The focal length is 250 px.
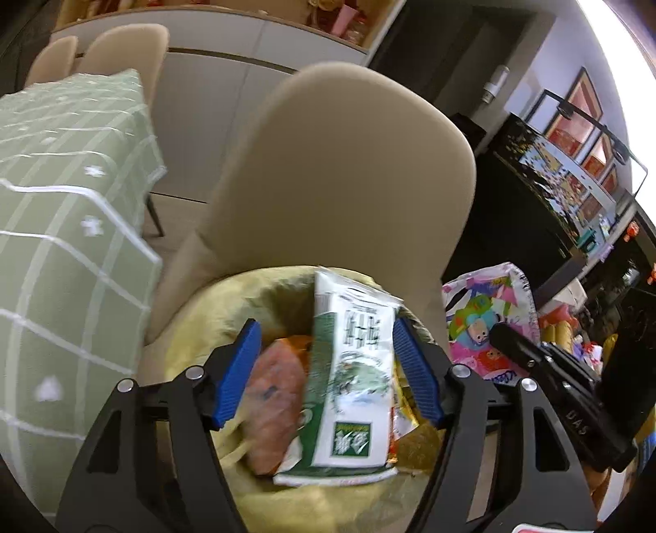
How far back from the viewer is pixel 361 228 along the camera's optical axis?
0.402 m

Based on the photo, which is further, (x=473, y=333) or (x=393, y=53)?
(x=393, y=53)

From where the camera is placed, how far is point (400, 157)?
0.353 metres

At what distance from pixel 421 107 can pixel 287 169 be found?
0.785 feet

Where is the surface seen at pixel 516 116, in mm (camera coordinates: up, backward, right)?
(973, -1106, 1282)

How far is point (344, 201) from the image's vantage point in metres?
0.382

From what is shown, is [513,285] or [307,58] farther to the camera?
[307,58]

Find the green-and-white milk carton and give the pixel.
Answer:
(352, 381)

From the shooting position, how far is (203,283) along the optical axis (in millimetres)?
440

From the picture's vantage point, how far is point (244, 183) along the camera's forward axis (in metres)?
0.366

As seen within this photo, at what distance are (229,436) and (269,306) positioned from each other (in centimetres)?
10.2

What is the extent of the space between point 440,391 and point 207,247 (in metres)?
0.428

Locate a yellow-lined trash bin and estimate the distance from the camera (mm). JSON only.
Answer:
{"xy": [204, 311], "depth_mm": 153}

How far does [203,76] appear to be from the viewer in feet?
2.318

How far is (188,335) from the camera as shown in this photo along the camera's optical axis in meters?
0.143

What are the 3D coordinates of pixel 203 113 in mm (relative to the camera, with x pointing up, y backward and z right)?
(619, -828, -512)

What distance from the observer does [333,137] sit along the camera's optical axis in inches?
13.39

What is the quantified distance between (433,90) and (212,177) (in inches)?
92.90

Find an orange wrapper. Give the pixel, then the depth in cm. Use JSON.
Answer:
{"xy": [274, 393], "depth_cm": 14.9}

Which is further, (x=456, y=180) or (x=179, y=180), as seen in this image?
(x=179, y=180)
